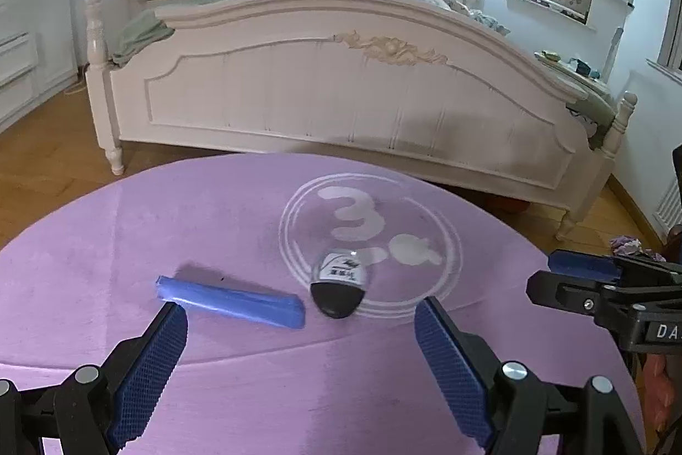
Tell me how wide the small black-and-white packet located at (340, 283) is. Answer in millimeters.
37 mm
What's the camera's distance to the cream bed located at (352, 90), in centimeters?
94.0 cm
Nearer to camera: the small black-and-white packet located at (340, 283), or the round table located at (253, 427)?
the round table
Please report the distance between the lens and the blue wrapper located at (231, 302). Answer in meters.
0.205 m
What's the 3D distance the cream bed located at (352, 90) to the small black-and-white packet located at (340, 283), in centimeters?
83.6 cm
